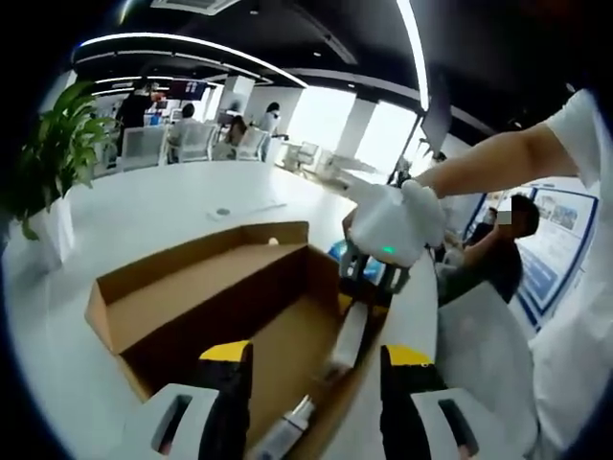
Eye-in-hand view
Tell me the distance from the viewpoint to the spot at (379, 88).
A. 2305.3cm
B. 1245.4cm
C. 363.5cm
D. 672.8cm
C.

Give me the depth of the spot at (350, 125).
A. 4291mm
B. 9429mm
A.

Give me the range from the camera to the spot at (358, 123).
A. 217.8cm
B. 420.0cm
B.

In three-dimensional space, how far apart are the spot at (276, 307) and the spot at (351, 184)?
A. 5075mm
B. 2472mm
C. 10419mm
B.

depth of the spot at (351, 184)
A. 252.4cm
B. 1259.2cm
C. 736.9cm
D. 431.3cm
A.

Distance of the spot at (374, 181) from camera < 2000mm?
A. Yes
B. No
B.

